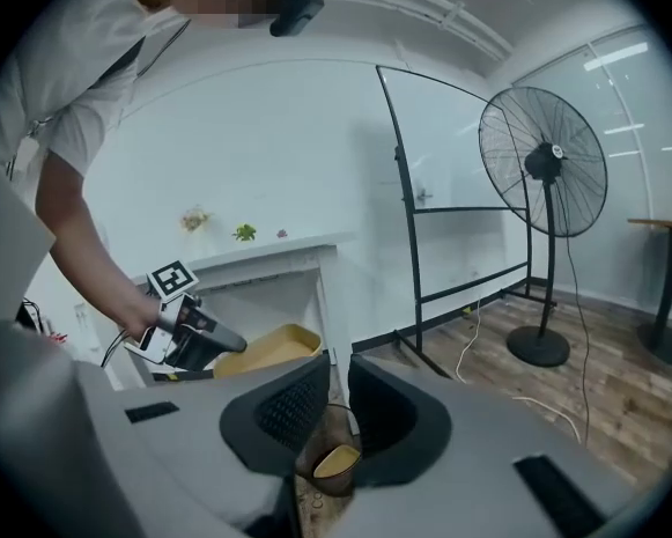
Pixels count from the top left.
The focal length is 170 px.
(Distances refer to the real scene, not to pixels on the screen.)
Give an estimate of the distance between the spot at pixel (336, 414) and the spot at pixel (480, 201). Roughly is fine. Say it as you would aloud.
one hundred thirty-eight centimetres

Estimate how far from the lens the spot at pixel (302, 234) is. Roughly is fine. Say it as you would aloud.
ninety-seven centimetres

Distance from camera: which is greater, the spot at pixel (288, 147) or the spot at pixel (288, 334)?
the spot at pixel (288, 147)

